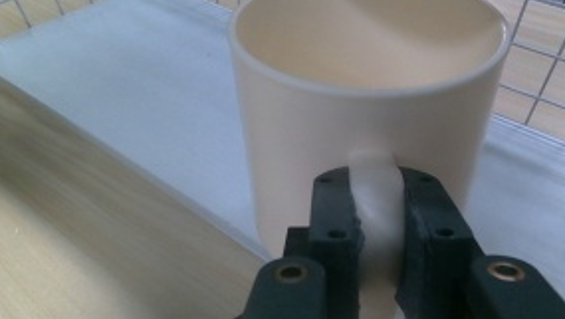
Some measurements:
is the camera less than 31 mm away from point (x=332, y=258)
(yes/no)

no

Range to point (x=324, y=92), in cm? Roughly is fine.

9 cm

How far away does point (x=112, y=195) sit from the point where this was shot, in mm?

240 mm

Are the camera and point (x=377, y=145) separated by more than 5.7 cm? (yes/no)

yes

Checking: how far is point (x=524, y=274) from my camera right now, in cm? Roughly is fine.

6 cm

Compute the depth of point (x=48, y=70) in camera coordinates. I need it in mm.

302 mm

